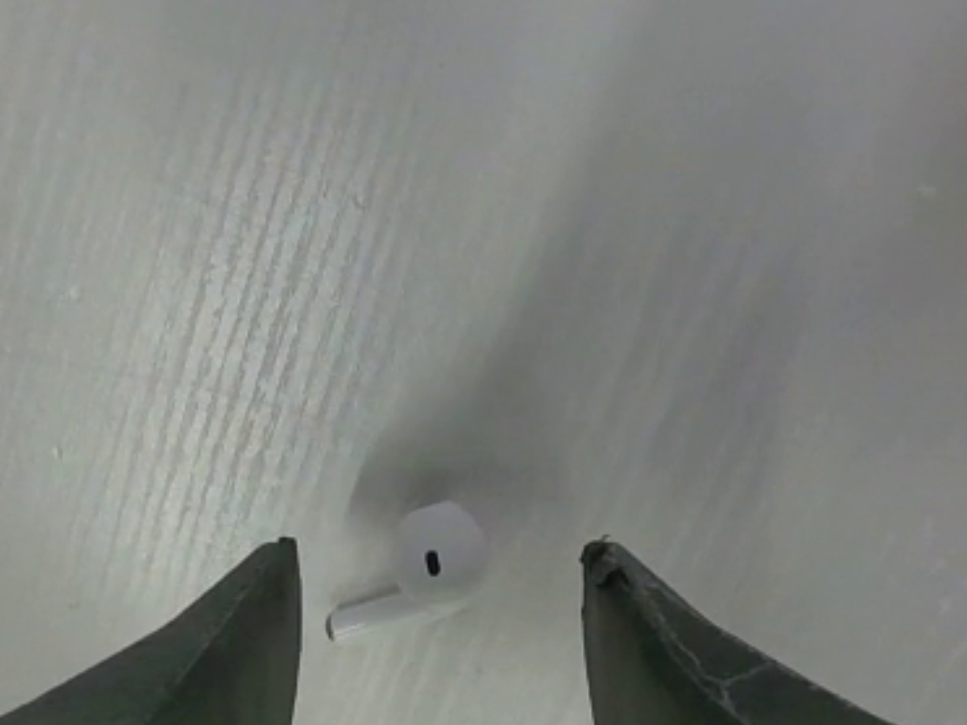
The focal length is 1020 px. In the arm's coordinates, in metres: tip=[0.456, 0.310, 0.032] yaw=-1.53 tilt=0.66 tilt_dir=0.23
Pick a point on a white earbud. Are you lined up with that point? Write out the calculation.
White earbud: pixel (439, 541)
Spot straight below the gripper: (455, 527)
Error right in the picture ≈ -0.002 m
Error up in the picture ≈ -0.003 m
Picture right, in the arm's axes = (cos(yaw), sin(yaw)) = (cos(-1.53), sin(-1.53)) = (0.041, -0.999)
Picture up, in the arm's axes = (-sin(yaw), cos(yaw)) = (0.999, 0.041)
Move = error right · picture right + error up · picture up = -0.002 · (0.041, -0.999) + (-0.003) · (0.999, 0.041) = (-0.003, 0.002) m
Target = tip + move = (0.456, 0.310) + (-0.003, 0.002) = (0.453, 0.312) m
Length of the move = √((-0.003)² + 0.002²) = 0.004 m
Lined up (within 0.02 m)? 0.004 < 0.02, so yes
